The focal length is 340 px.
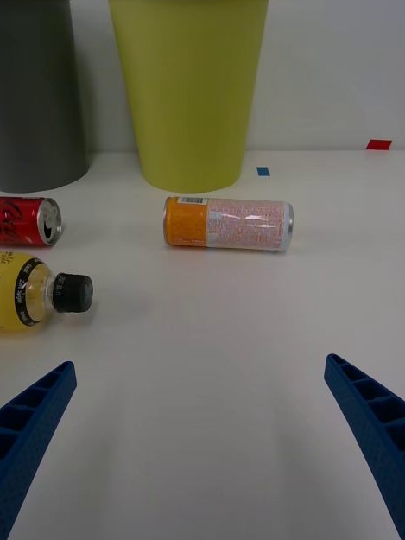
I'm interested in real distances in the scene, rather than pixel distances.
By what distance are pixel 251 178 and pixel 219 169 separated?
77mm

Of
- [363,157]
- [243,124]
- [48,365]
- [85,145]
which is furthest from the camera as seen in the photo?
[363,157]

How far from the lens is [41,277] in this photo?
0.27 m

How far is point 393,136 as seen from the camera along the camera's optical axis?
2.115 ft

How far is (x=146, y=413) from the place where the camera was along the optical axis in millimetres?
227

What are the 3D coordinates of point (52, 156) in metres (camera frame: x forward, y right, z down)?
(0.490, -0.220, -0.165)

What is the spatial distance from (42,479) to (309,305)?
24.0 centimetres

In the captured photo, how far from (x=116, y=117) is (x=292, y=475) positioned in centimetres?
60.6

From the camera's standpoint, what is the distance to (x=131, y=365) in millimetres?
258

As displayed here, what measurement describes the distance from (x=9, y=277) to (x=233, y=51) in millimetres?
349

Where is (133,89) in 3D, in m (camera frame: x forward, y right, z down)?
(0.431, -0.089, -0.232)

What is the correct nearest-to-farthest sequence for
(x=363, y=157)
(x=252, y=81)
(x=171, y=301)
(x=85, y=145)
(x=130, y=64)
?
1. (x=171, y=301)
2. (x=130, y=64)
3. (x=252, y=81)
4. (x=85, y=145)
5. (x=363, y=157)

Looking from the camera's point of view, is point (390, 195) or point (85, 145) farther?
point (85, 145)

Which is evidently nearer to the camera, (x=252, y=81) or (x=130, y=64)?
(x=130, y=64)

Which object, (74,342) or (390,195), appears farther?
(390,195)

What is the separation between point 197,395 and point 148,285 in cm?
12.8

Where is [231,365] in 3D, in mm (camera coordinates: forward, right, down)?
(258, 22, 72)

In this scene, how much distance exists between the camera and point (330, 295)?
1.053 ft

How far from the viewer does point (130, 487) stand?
0.627 ft

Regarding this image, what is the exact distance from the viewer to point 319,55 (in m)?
0.56

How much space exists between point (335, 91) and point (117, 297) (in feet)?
1.76

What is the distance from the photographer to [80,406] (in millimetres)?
230

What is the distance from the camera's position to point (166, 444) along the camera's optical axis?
21.0 centimetres
